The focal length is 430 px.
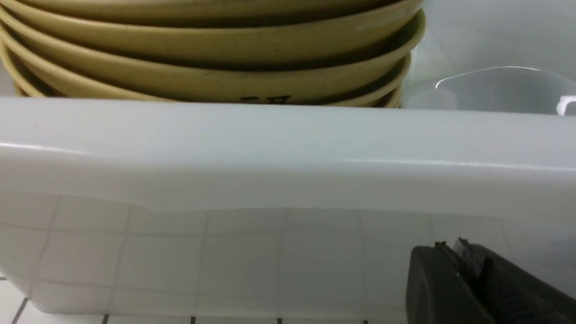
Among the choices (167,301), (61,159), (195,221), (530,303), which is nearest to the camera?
(530,303)

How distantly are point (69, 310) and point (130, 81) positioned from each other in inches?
4.77

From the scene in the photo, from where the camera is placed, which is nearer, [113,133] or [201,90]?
[113,133]

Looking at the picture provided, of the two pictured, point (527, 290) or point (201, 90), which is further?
point (201, 90)

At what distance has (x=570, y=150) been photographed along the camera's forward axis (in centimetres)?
11.3

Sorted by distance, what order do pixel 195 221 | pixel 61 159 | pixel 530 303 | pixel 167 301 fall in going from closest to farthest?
pixel 530 303 < pixel 61 159 < pixel 195 221 < pixel 167 301

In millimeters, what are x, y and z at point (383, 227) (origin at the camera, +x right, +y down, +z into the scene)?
(34, 24, 153)

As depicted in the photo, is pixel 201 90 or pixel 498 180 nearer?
pixel 498 180

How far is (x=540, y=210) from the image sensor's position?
11.1 centimetres

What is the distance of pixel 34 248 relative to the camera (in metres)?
0.164

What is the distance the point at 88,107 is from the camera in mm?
119

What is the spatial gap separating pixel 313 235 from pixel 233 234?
29 millimetres

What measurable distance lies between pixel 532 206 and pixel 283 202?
64 millimetres

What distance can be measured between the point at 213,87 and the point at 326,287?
0.328 ft

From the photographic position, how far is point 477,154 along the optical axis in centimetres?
11.0

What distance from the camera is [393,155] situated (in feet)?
0.357

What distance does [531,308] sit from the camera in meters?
0.082

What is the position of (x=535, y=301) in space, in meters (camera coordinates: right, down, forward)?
(0.048, 0.027, 0.084)

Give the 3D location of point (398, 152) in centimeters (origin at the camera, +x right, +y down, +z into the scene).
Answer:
(2.8, -0.2, 11.0)

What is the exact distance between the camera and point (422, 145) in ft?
0.368

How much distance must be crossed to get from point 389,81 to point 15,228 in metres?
0.166

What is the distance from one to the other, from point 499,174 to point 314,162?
46mm

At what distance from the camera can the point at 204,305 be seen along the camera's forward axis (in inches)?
8.05
